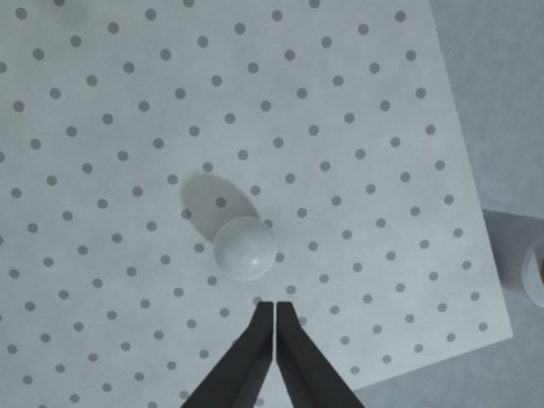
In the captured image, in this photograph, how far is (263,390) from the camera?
11.18 inches

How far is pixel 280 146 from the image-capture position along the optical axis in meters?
0.255

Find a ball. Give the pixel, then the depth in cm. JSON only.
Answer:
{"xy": [245, 248], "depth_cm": 20.9}

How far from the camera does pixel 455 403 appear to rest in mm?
1237

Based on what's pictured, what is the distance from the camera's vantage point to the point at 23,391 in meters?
0.283

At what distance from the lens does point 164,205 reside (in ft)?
0.857

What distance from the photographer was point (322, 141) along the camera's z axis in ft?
0.835

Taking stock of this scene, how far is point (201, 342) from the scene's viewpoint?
0.278 metres

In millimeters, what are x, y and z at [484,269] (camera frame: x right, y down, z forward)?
(224, 68, 269)

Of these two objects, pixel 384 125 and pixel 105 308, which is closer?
pixel 384 125

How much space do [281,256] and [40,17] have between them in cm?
31.3

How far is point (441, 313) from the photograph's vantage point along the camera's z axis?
0.275m

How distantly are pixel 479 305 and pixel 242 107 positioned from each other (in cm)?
32.1

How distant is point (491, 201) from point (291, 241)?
1283 millimetres

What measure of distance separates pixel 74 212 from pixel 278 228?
201 mm

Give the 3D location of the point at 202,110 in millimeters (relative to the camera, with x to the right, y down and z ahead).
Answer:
(-66, -90, 251)
